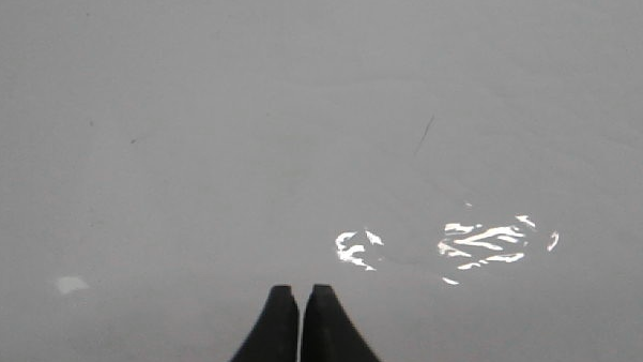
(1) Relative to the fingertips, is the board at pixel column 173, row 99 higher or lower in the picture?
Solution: higher
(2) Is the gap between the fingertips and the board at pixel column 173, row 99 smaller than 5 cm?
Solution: no
